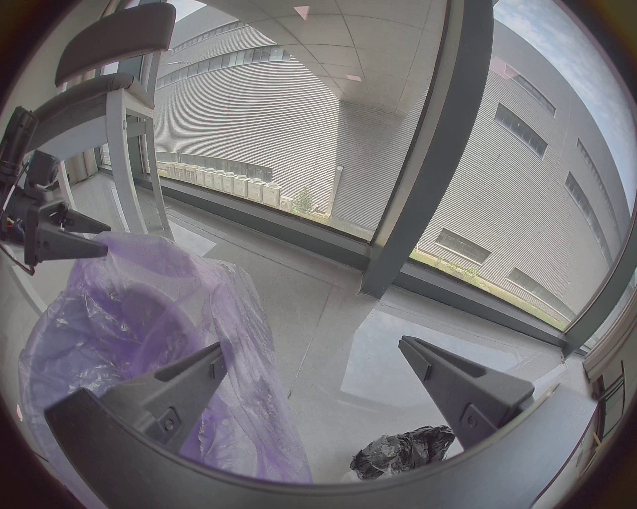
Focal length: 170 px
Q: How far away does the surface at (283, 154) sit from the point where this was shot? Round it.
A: The camera is 50 centimeters from the surface at (283, 154).
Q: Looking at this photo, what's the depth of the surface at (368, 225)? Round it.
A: It's roughly 54 centimeters from the lens.
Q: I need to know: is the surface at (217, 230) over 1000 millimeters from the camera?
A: Nope.
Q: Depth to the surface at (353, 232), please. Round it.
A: The surface at (353, 232) sits about 57 centimeters away.
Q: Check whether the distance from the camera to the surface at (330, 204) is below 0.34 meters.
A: Nope.
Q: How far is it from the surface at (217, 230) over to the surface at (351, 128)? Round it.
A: About 55 centimeters apart.
